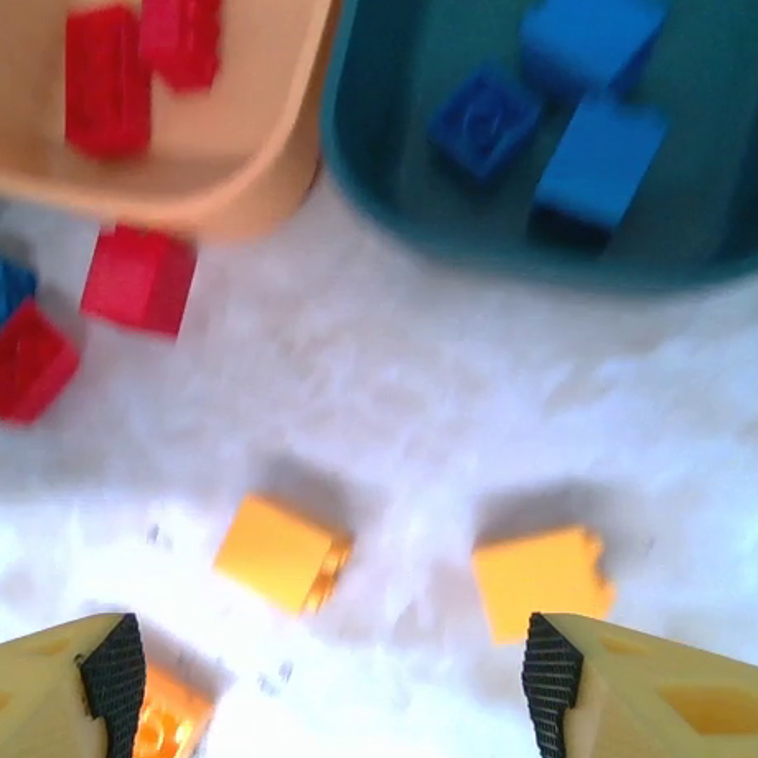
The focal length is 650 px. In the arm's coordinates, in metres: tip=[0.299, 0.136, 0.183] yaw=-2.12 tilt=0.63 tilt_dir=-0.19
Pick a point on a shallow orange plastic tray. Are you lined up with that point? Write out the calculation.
Shallow orange plastic tray: pixel (216, 195)
Where the gripper would land, going straight down: (440, 546)
Error right in the picture ≈ -0.068 m
Error up in the picture ≈ 0.125 m
Picture right, in the arm's axes = (cos(yaw), sin(yaw)) = (cos(-2.12), sin(-2.12)) = (-0.522, -0.853)
Picture up, in the arm's axes = (-sin(yaw), cos(yaw)) = (0.853, -0.522)
Move = error right × picture right + error up × picture up = -0.068 × (-0.522, -0.853) + 0.125 × (0.853, -0.522) = (0.142, -0.007) m
New position = tip + move = (0.299, 0.136) + (0.142, -0.007) = (0.441, 0.129) m
Length of the move = √(0.142² + (-0.007)²) = 0.142 m
Lined up (within 0.02 m)? 0.142 ≥ 0.02, so no
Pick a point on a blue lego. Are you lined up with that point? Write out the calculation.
Blue lego: pixel (486, 122)
Where the gripper would land, going straight down: (440, 546)
Error right in the picture ≈ 0.024 m
Error up in the picture ≈ 0.165 m
Picture right, in the arm's axes = (cos(yaw), sin(yaw)) = (cos(-2.12), sin(-2.12)) = (-0.522, -0.853)
Picture up, in the arm's axes = (-sin(yaw), cos(yaw)) = (0.853, -0.522)
Move = error right × picture right + error up × picture up = 0.024 × (-0.522, -0.853) + 0.165 × (0.853, -0.522) = (0.128, -0.107) m
New position = tip + move = (0.299, 0.136) + (0.128, -0.107) = (0.427, 0.029) m
Length of the move = √(0.128² + (-0.107)²) = 0.167 m
Lined up (within 0.02 m)? 0.167 ≥ 0.02, so no
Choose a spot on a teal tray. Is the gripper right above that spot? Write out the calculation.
Teal tray: pixel (750, 76)
Where the gripper would land, going straight down: (440, 546)
Error right in the picture ≈ 0.123 m
Error up in the picture ≈ 0.180 m
Picture right, in the arm's axes = (cos(yaw), sin(yaw)) = (cos(-2.12), sin(-2.12)) = (-0.522, -0.853)
Picture up, in the arm's axes = (-sin(yaw), cos(yaw)) = (0.853, -0.522)
Move = error right × picture right + error up × picture up = 0.123 × (-0.522, -0.853) + 0.180 × (0.853, -0.522) = (0.089, -0.199) m
New position = tip + move = (0.299, 0.136) + (0.089, -0.199) = (0.388, -0.063) m
Length of the move = √(0.089² + (-0.199)²) = 0.218 m
Lined up (within 0.02 m)? 0.218 ≥ 0.02, so no
